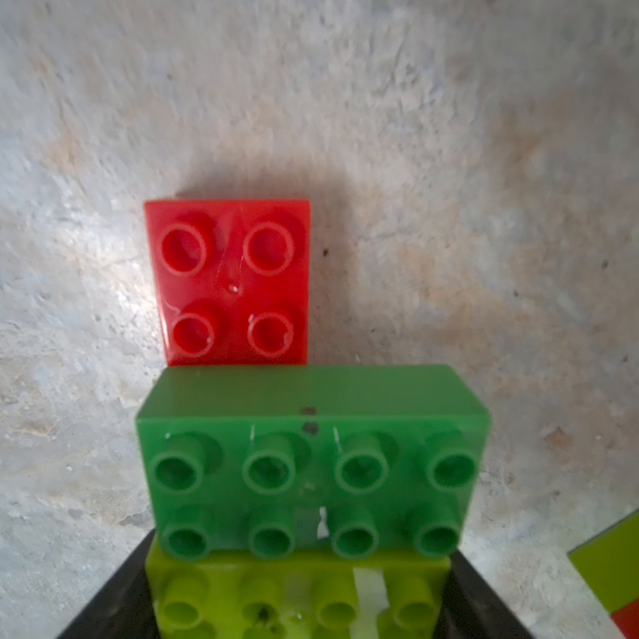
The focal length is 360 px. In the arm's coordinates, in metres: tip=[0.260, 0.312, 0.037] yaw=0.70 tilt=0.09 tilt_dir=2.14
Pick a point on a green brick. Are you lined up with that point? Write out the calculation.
Green brick: at (217, 600)
Going straight down, the gripper lands at: (292, 541)
Error right in the image ≈ -0.015 m
Error up in the image ≈ 0.009 m (measured parallel to the ground, though from here the point appears below the landing spot)
Image right, in the arm's axes = (cos(yaw), sin(yaw)) = (cos(0.70), sin(0.70)) = (0.765, 0.644)
Image up, in the arm's axes = (-sin(yaw), cos(yaw)) = (-0.644, 0.765)
Move = error right × image right + error up × image up = -0.015 × (0.765, 0.644) + 0.009 × (-0.644, 0.765) = (-0.017, -0.003) m
Target = tip + move = (0.260, 0.312) + (-0.017, -0.003) = (0.243, 0.309) m
Distance to move = √((-0.017)² + (-0.003)²) = 0.017 m
Lined up (within 0.02 m)? 0.017 < 0.02, so yes
